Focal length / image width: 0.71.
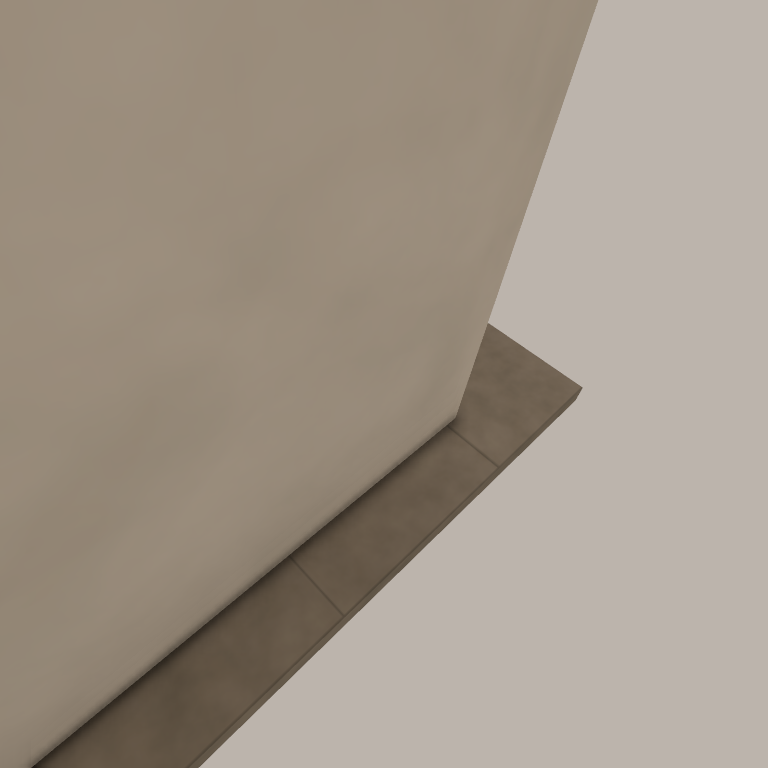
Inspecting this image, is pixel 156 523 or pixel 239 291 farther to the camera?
pixel 156 523

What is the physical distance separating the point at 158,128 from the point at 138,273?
0.350 ft

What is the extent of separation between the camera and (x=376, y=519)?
107.2cm

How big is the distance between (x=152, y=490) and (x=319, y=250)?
12.15 inches

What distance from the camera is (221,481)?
26.80 inches

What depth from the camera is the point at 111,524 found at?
57.3cm

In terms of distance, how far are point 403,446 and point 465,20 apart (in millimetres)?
758

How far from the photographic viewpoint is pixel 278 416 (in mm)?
687

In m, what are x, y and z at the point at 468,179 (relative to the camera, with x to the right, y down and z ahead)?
(0.104, -0.251, 0.680)

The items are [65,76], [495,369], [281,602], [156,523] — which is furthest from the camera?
[495,369]

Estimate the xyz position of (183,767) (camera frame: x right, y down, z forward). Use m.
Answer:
(-0.285, 0.544, 0.786)

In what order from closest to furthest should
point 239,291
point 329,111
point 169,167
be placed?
point 169,167 → point 329,111 → point 239,291

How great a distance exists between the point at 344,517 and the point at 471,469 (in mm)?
292

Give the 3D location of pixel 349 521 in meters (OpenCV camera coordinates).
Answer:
(-0.066, 0.264, 1.063)

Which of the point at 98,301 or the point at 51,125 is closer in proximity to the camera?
the point at 51,125

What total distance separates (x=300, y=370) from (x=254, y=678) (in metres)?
0.532

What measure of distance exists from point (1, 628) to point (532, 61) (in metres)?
0.819

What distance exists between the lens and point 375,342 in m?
0.757

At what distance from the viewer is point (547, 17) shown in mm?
598

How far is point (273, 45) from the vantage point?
384 mm

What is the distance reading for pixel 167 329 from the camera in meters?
0.469

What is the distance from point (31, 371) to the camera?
0.399 m

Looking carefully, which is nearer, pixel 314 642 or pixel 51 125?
pixel 51 125
